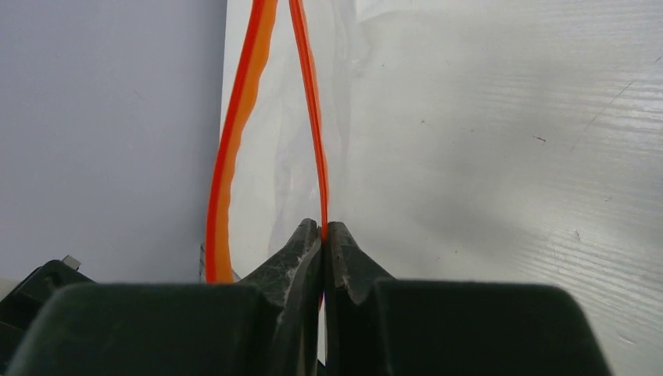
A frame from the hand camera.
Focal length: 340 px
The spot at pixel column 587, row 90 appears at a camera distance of 19.5 cm.
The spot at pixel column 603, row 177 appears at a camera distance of 19.2 cm.
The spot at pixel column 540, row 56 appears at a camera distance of 21.3 cm.
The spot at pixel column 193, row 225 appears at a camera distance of 66.0 cm.
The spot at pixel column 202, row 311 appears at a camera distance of 3.2 cm.
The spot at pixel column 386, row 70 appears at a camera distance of 30.8 cm.
